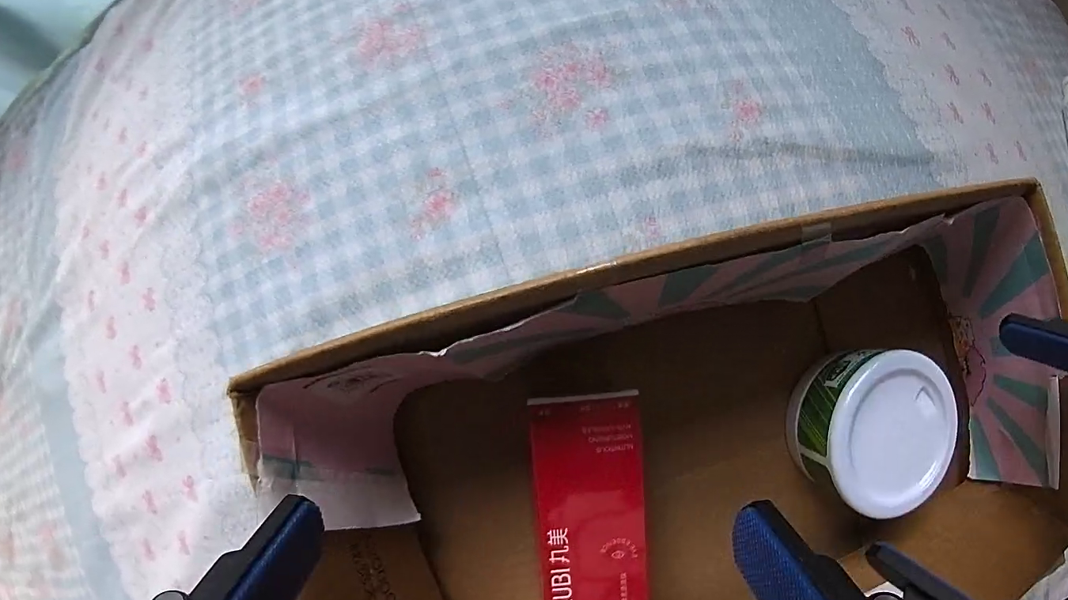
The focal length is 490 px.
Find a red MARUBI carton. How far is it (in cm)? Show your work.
Pixel: (589, 521)
Edges: (536, 527), (644, 518)
Size in pixels = sqrt((644 - 536)**2 + (527 - 518)**2) = 108 px
Actual size ~ 4.1 cm
Depth = focal length * actual size / size in pixels = 490 * 4.1 / 108 = 18.6 cm
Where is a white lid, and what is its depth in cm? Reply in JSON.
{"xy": [890, 435], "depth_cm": 15.5}
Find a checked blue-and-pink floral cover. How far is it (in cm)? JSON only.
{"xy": [449, 77], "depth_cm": 22.2}
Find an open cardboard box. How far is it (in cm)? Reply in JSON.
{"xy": [687, 250], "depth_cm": 11.7}
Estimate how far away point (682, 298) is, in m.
0.17
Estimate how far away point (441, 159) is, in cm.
22.2
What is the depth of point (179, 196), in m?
0.24
